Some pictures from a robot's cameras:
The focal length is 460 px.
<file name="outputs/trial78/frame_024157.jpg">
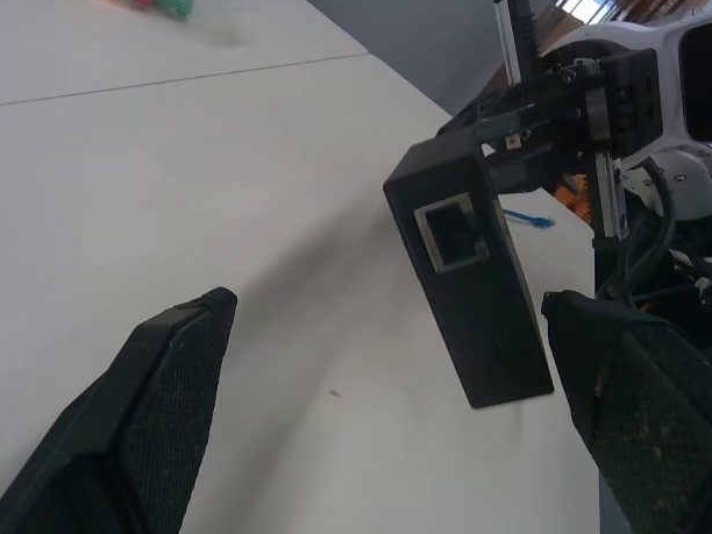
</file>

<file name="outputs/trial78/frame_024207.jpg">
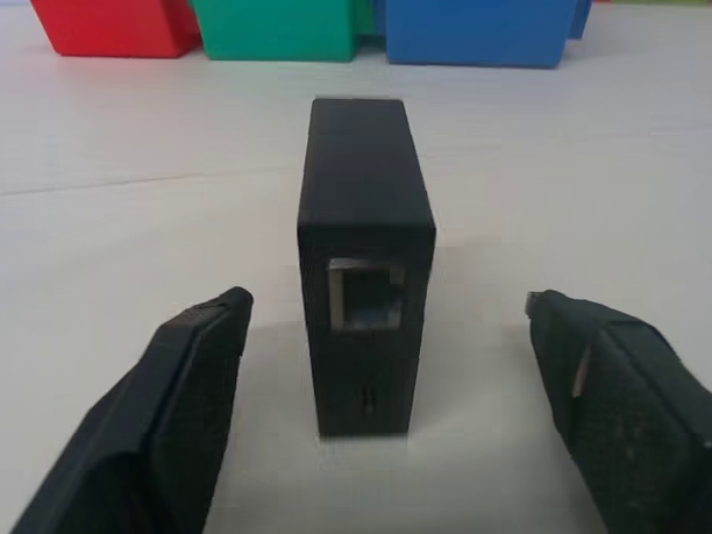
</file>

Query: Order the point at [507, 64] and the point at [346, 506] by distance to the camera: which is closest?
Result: point at [346, 506]
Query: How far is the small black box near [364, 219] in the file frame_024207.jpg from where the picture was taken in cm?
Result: 6.9
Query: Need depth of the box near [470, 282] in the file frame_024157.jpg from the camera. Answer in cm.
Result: 10.8
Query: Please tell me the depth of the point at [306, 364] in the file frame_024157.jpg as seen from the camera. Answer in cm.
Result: 22.5
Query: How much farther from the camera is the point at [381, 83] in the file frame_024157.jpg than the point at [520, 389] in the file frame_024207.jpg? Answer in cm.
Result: 48.5
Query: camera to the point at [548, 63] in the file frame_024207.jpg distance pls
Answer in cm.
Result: 26.7
